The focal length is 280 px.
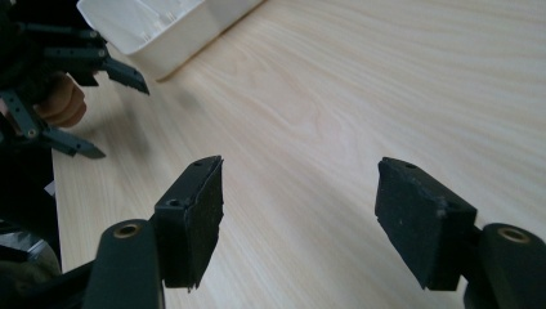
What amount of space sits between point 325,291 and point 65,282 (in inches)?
5.22

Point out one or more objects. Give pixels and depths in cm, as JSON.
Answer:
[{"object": "white tray", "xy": [168, 32], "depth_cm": 31.8}]

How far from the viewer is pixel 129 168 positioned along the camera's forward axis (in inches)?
11.32

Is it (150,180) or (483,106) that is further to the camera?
(150,180)

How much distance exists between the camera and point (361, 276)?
155mm

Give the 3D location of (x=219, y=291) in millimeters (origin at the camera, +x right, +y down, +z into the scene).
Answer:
(-34, 89, 181)

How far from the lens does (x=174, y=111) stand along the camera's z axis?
313mm

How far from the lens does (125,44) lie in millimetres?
406

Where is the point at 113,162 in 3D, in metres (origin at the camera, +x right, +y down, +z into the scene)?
(-0.173, 0.009, 0.304)

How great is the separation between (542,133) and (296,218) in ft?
0.499

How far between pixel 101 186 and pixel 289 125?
8.19 inches

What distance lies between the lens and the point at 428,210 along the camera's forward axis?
0.072 m

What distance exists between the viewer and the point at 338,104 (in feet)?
0.750

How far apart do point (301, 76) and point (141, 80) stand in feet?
0.475

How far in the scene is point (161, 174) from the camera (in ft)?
0.866

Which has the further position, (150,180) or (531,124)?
(150,180)

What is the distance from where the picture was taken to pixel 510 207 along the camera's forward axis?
146 millimetres

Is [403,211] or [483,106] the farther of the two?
[483,106]
